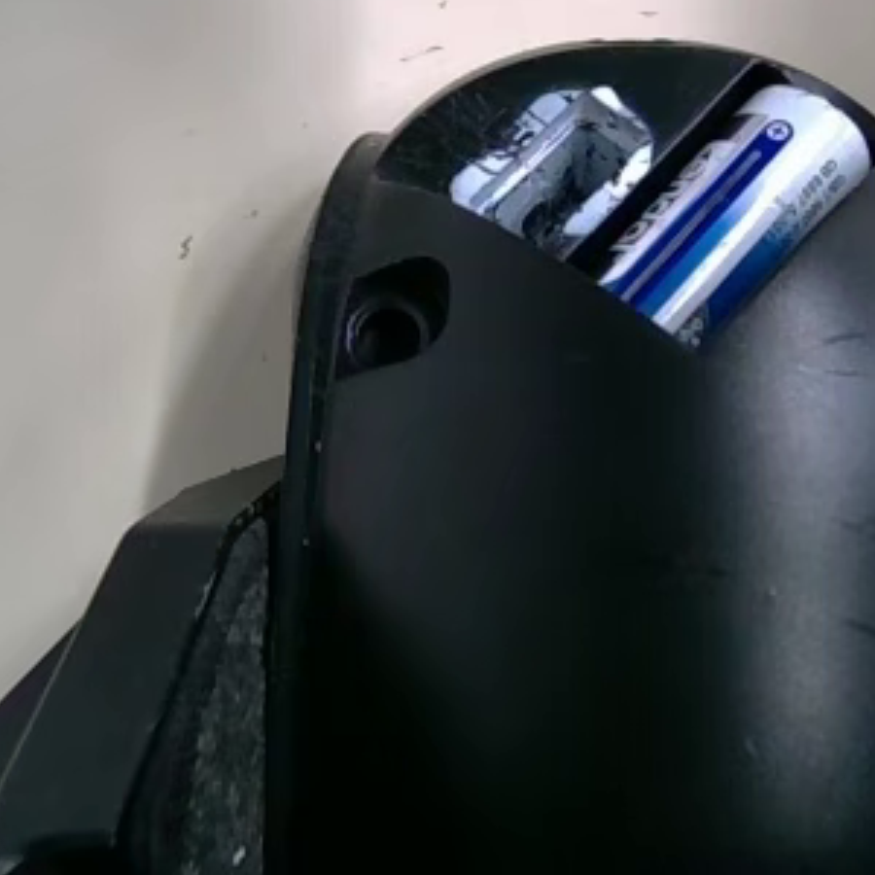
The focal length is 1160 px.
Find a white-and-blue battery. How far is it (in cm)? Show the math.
Location: (759, 188)
Endpoints: (688, 163), (785, 256)
Apparent size = √((785 - 688)² + (256 - 163)²) = 134 px
Actual size ≈ 1.1 cm
Distance = focal length · actual size / apparent size = 1160 · 1.1 / 134 = 9.5 cm
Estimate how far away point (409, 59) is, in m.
0.13
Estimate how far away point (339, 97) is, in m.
0.13
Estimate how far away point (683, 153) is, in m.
0.10
